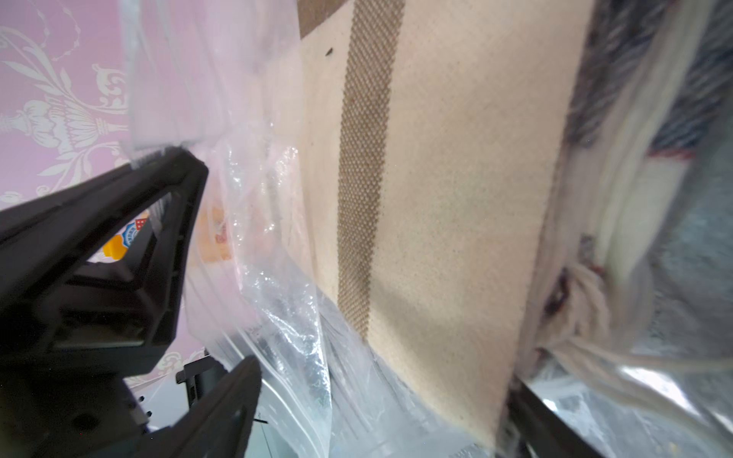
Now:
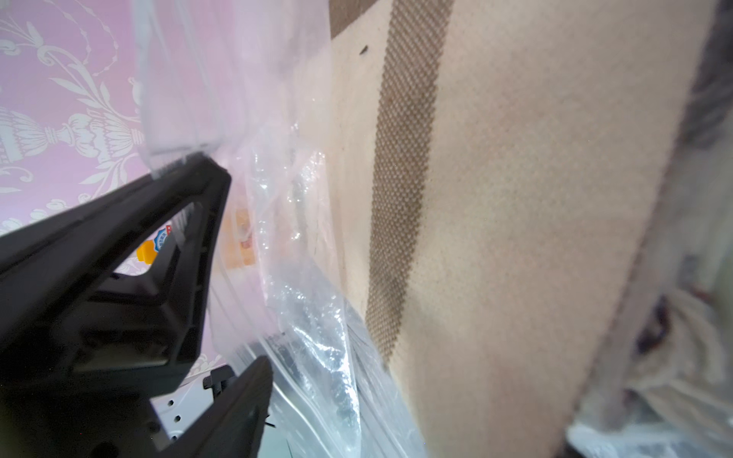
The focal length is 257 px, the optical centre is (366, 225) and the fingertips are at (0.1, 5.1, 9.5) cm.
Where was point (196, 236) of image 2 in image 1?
[173, 224]
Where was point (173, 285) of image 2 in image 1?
[149, 272]
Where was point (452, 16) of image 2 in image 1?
[402, 27]
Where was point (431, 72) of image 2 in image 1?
[386, 76]
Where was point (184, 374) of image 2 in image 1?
[158, 356]
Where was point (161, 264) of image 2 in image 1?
[136, 253]
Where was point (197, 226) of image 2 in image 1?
[174, 215]
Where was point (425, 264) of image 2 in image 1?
[384, 248]
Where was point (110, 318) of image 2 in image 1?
[88, 301]
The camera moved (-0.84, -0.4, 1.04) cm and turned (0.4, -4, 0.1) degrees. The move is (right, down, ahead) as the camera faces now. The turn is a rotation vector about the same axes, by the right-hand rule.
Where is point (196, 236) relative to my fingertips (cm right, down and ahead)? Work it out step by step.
Match in image 1: (173, 224)
Lens distortion: small, but non-square pixels can throw off triangulation
Estimated depth: about 11.6 cm
Right of the camera = (x - centre x) * depth / focal length = (196 - 366) * 11.6 / 257 = -7.7 cm
Down from the camera = (y - centre y) * depth / focal length = (236 - 225) * 11.6 / 257 = 0.5 cm
From the fingertips = (right, down, depth) - fingertips = (-7.7, 0.5, 11.6) - (0.1, 5.1, 9.5) = (-7.8, -4.6, 2.1) cm
Between the fingers? no
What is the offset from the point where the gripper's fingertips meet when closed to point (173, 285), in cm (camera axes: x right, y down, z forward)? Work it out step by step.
Match in image 1: (149, 272)
Lens distortion: small
With the camera's turn undone = (149, 272) rotated by (-0.4, 4, -0.1) degrees = (178, 272)
Parallax in y = 272 - 285 = -13 px
Pixels from centre = 272 - 225 = 47 px
Depth = (focal length * move down - pixels from centre * move ahead) / parallax = (257 * (-0.4) - 47 * 1.04) / (-13) = (-102.8 - 48.88) / (-13) = -151.68 / (-13) = 11.7 cm
Right of the camera = (x - centre x) * depth / focal length = (173 - 366) * 11.7 / 257 = -8.8 cm
Down from the camera = (y - centre y) * depth / focal length = (285 - 225) * 11.7 / 257 = 2.7 cm
From the fingertips = (right, down, depth) - fingertips = (-8.8, 2.7, 11.7) - (0.1, 5.1, 9.5) = (-8.9, -2.4, 2.2) cm
Between the fingers? no
